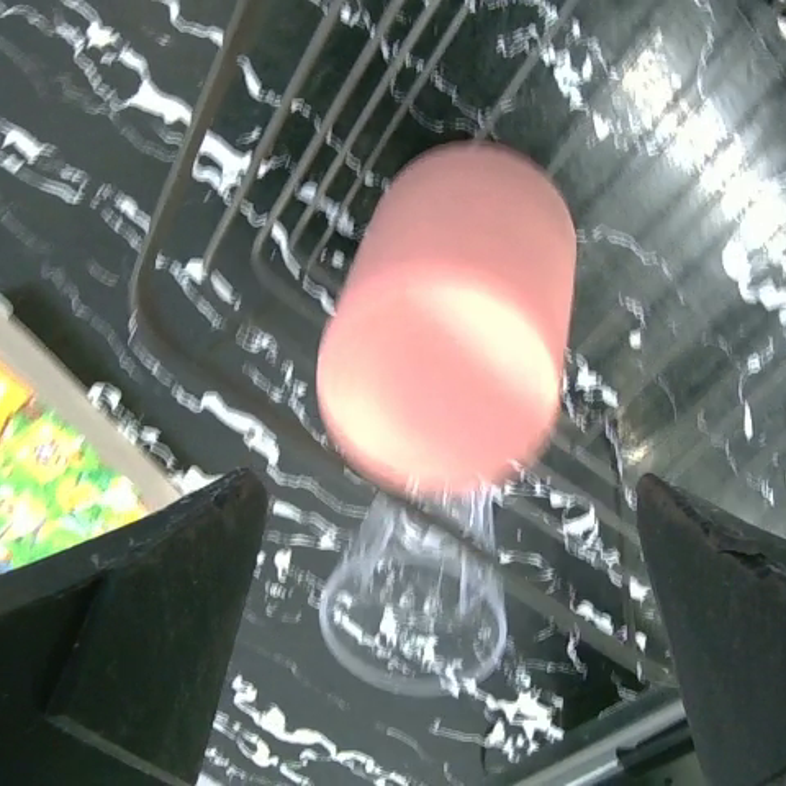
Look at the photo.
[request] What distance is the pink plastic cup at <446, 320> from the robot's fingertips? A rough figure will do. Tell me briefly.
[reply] The gap is 0.04m.
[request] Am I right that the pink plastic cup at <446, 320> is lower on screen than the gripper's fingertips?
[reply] No.
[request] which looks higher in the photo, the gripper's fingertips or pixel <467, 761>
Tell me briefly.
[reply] In the photo, the gripper's fingertips appear higher than pixel <467, 761>.
